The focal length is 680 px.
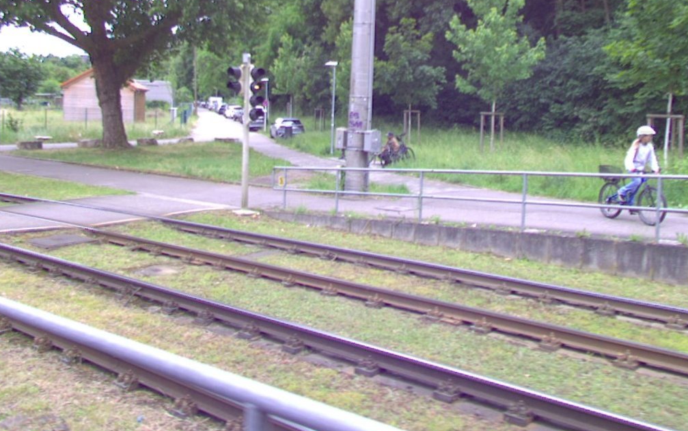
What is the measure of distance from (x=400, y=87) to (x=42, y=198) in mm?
18390

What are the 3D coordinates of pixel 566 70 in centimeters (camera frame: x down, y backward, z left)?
(-692, -3303, -1105)

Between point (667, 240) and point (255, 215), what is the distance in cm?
799

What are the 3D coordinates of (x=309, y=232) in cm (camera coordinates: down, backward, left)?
(29, -1241, 61)

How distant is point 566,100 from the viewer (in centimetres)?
3381

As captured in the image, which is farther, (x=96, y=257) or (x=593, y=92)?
(x=593, y=92)

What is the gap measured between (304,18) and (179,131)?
16158 mm

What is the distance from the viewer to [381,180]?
19.0 m

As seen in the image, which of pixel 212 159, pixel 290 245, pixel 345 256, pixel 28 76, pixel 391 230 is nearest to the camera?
pixel 345 256

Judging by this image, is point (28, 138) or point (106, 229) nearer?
point (106, 229)

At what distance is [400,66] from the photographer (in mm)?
30467

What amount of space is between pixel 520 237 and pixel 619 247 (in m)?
1.49

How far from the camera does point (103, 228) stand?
12.4 m

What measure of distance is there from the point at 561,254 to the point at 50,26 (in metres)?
21.8

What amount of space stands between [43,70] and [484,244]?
77.2m

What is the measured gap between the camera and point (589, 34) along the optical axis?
31595 mm

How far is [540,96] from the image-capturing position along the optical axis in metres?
34.4

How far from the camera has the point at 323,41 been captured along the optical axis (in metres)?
50.5

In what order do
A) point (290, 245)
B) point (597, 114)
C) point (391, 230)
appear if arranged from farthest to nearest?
1. point (597, 114)
2. point (391, 230)
3. point (290, 245)

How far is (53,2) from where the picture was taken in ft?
81.9

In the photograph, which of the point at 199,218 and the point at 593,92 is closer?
the point at 199,218

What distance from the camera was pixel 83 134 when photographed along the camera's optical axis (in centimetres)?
4127

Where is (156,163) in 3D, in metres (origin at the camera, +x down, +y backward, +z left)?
(-1.78, -23.97, 6.56)
